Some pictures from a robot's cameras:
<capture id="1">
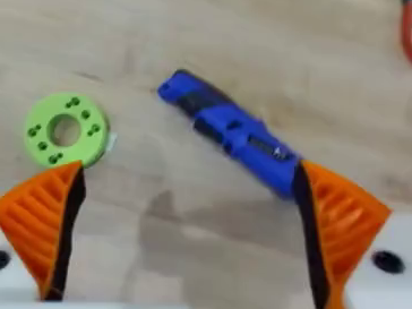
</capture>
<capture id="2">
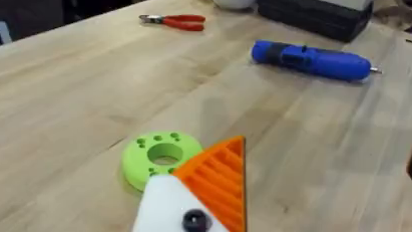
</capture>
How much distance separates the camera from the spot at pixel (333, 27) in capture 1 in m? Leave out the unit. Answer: 0.509
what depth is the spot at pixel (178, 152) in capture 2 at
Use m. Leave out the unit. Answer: 0.414
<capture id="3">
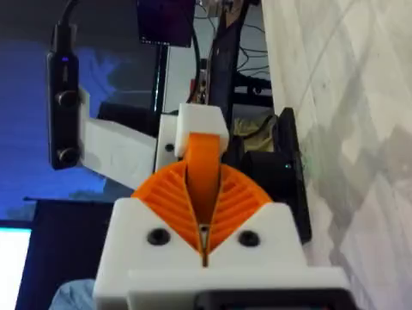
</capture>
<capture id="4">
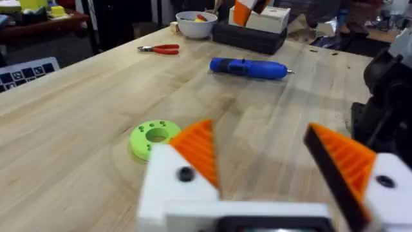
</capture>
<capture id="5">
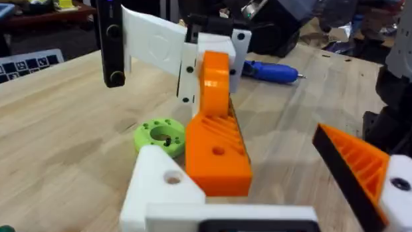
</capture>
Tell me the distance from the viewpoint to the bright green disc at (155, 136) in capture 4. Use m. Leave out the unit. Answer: 0.417
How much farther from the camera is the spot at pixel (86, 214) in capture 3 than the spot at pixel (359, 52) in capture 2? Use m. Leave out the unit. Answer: 1.086
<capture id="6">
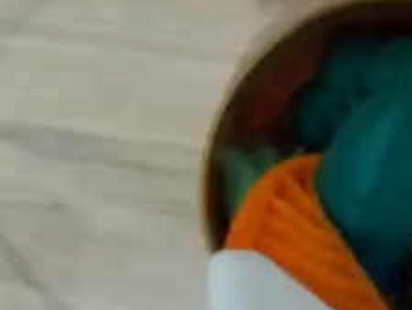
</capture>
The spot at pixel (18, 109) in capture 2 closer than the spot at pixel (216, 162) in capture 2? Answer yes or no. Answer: no
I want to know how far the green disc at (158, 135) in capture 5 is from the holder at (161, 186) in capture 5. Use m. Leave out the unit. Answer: 0.298
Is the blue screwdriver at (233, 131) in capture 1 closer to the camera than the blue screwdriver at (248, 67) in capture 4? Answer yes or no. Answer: yes
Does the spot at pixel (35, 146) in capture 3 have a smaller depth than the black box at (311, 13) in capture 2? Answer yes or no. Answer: no
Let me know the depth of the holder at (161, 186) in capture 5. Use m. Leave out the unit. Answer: 0.126
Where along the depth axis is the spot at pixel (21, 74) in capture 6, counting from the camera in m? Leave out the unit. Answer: 0.393
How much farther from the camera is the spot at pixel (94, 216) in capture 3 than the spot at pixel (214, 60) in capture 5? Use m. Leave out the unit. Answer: 1.626
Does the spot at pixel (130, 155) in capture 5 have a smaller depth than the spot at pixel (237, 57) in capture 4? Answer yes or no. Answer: yes
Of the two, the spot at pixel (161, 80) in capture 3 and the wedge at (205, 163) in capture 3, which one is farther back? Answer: spot at pixel (161, 80) in capture 3
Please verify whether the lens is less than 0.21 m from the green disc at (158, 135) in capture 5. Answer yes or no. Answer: no
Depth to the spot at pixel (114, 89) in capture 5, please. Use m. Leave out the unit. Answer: 0.535
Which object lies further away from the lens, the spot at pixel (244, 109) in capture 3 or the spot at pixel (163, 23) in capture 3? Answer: spot at pixel (244, 109) in capture 3
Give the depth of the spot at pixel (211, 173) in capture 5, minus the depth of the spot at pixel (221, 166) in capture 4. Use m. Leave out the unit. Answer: -0.245
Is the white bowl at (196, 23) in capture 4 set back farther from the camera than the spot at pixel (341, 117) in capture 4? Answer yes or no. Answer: yes
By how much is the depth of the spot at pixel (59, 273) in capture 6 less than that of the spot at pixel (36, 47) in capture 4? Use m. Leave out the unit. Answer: 2.689
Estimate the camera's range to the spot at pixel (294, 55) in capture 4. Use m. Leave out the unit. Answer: 0.789
